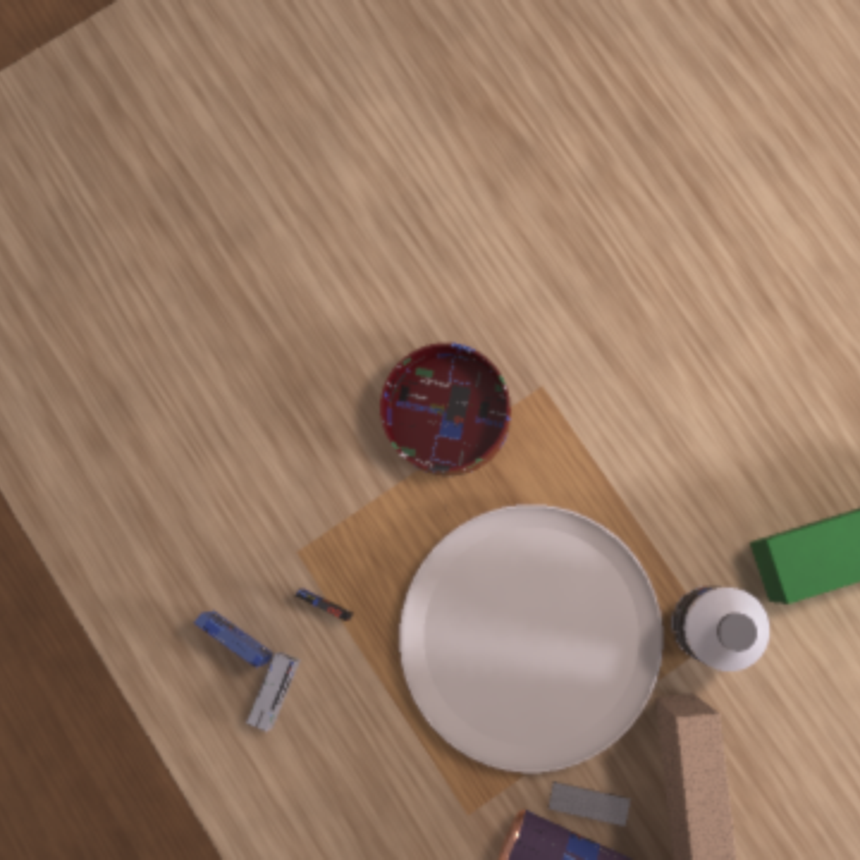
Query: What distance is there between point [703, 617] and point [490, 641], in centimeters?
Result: 20.7
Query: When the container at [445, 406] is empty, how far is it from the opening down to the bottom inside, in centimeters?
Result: 4.8
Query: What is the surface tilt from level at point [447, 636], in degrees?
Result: 0
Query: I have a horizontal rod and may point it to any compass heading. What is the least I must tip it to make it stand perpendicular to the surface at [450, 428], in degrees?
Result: 90
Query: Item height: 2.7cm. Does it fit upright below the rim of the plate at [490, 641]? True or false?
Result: false
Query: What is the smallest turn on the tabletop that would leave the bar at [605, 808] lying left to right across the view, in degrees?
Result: 13
